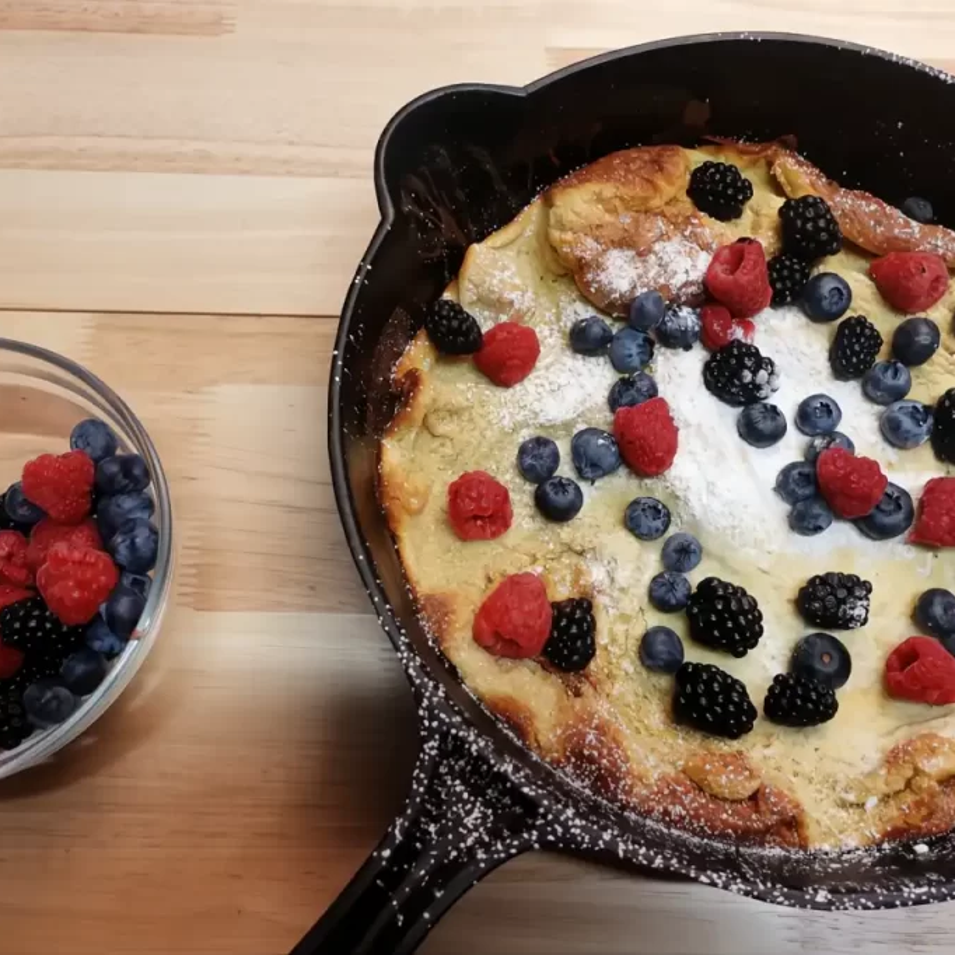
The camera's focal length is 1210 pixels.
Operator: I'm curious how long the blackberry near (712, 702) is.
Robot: 2.4 cm or so.
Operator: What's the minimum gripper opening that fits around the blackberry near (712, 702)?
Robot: Approximately 1.7 cm.
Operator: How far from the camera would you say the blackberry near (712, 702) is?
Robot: Close to 32.7 cm.
